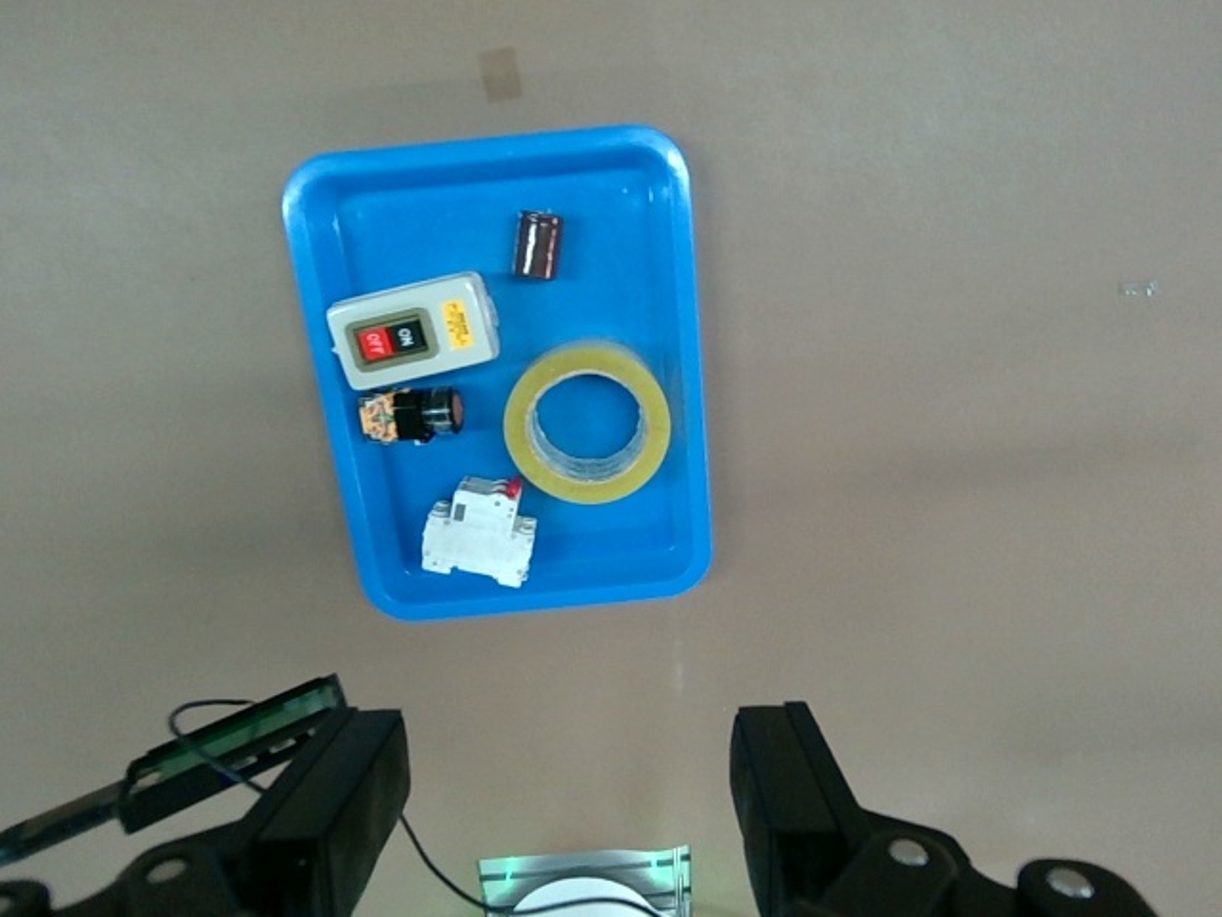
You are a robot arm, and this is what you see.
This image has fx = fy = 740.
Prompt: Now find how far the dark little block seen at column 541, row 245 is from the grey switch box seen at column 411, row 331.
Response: Around 10.2 cm.

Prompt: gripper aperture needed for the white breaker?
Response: Around 7.7 cm.

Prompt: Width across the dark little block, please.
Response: Around 3.0 cm.

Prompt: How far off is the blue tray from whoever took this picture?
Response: Around 50.7 cm.

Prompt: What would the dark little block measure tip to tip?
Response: Around 4.4 cm.

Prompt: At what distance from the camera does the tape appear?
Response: Around 55.5 cm.

